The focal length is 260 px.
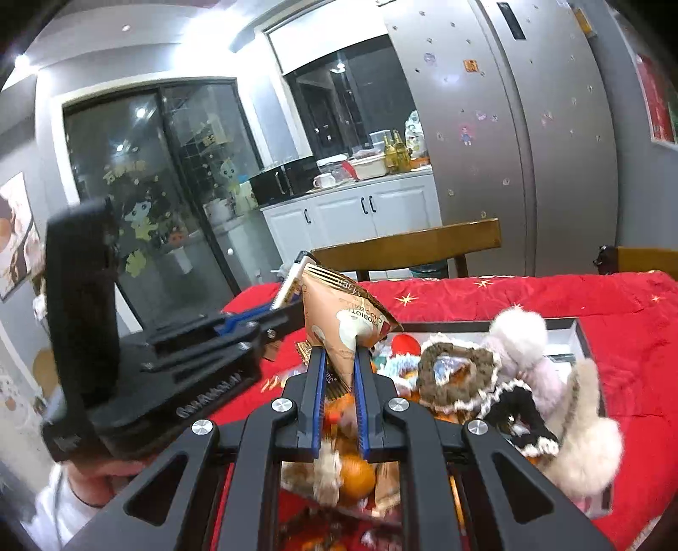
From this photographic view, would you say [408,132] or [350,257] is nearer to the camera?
[350,257]

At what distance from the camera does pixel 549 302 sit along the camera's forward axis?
0.272m

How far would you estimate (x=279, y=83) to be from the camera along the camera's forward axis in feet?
5.296

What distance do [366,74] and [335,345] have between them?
205.9cm

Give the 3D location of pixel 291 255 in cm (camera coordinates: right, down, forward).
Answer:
(-37.6, -26.0, 207.9)

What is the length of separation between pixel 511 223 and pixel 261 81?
217.4cm

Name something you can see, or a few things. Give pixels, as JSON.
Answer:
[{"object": "dark glass doors", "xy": [148, 178]}]

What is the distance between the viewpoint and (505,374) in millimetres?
168

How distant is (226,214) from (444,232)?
67.45 inches

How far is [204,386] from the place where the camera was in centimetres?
8.8

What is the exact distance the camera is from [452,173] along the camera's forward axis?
36.26 inches

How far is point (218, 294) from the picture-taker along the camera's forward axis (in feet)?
5.846

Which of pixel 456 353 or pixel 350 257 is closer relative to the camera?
pixel 456 353

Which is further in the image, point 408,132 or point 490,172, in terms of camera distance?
point 408,132

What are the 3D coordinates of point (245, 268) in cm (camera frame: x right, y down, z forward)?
(-75.1, -16.1, 201.8)

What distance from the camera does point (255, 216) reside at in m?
2.090

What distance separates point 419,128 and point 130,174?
1.781 meters

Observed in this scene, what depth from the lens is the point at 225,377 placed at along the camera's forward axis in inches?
3.77
